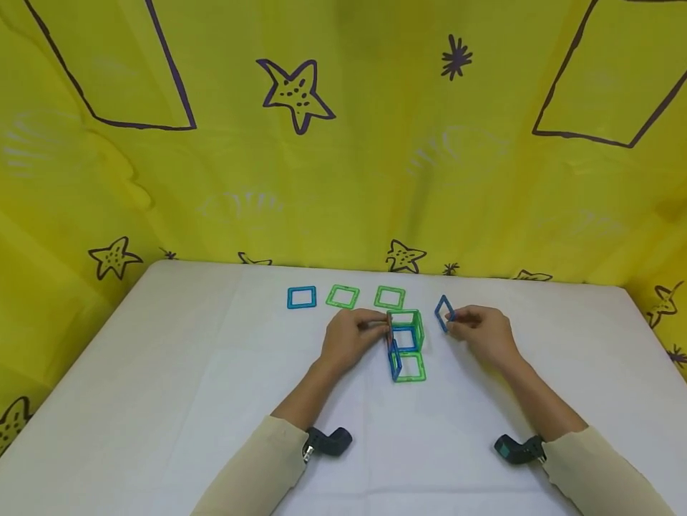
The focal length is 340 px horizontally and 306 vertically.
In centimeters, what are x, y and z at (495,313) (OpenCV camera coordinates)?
(23.6, 9.7, 50.9)

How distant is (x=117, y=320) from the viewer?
643 mm

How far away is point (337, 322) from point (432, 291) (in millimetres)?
222

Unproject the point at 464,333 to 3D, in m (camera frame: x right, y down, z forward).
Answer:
(0.192, 0.133, 0.522)

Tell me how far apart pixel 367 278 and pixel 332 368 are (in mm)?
246

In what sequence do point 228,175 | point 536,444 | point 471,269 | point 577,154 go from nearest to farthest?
point 536,444
point 577,154
point 228,175
point 471,269

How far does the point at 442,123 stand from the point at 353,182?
166 millimetres

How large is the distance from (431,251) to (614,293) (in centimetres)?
37.1

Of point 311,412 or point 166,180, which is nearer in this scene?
point 311,412

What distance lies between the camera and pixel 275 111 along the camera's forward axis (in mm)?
477

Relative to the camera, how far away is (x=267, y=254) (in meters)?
0.712

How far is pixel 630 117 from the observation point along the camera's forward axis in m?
0.419

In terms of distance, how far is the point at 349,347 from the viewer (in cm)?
52.9

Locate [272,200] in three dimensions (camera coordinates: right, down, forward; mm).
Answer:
(-121, -111, 596)

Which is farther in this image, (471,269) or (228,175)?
(471,269)

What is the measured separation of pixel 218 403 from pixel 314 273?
30.8 centimetres

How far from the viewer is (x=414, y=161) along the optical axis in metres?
0.500

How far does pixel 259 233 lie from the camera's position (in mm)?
664

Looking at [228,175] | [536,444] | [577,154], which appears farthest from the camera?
[228,175]

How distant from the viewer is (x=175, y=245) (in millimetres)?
724

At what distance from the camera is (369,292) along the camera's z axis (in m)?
0.668

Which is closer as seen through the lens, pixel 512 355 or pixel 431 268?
pixel 512 355

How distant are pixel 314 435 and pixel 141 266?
0.554m
